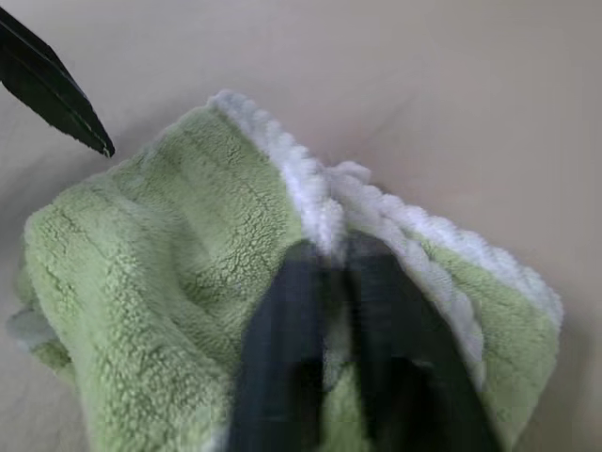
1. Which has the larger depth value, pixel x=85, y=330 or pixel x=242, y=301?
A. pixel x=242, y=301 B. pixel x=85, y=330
A
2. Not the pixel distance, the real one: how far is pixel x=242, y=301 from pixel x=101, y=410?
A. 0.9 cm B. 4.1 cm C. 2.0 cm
B
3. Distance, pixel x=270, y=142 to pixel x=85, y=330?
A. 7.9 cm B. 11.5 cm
A
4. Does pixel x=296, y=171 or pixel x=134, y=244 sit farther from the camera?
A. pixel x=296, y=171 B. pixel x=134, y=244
A
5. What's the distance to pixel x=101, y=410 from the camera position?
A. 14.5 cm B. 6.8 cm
B
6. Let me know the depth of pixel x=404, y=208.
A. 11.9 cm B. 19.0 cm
A
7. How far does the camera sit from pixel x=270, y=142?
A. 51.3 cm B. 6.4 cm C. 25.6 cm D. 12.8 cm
D
